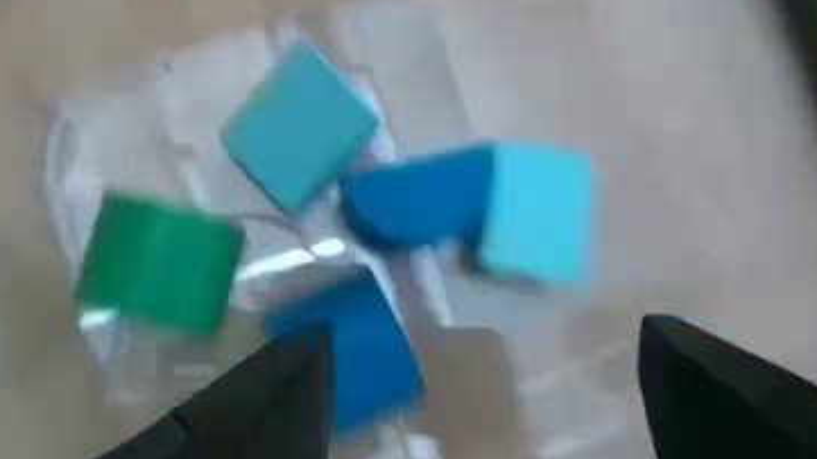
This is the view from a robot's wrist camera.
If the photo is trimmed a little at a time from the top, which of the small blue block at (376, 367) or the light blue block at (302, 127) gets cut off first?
The light blue block
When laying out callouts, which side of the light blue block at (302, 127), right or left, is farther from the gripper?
Left
